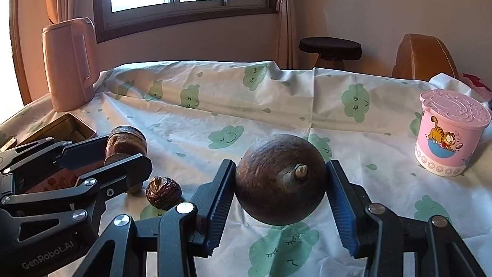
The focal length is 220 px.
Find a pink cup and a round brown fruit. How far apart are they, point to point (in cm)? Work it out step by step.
Pink cup: at (454, 121), depth ≈ 18.6 cm
Round brown fruit: at (281, 175), depth ≈ 9.4 cm
Difference in the image plane ≈ 19.0 cm
Depth difference = 18.6 - 9.4 = 9.2 cm
Total distance = √(difference in the image plane² + depth difference²) = √(19.0² + 9.2²) = 21.1 cm
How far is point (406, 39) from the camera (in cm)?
127.1
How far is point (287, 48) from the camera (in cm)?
230.7
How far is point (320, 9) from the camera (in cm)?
230.0
